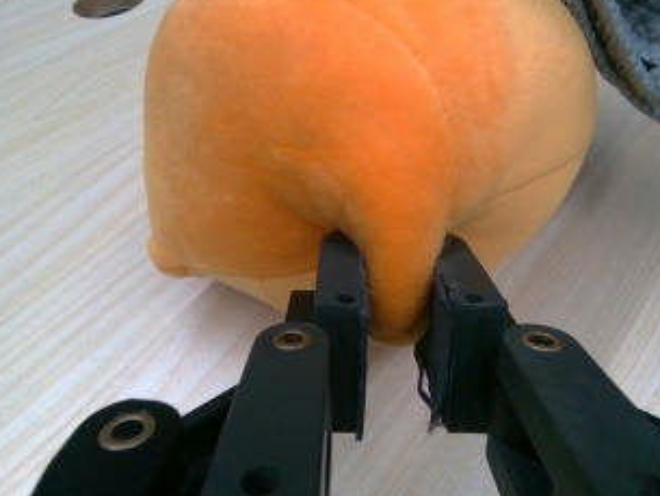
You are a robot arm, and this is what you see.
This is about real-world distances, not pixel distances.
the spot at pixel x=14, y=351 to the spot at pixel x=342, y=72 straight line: 16.0 cm
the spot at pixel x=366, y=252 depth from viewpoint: 9.0 cm
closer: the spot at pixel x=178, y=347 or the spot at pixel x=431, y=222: The spot at pixel x=431, y=222
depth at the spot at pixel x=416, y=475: 13.5 cm
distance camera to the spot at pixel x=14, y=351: 17.0 cm
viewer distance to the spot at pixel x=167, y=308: 17.6 cm
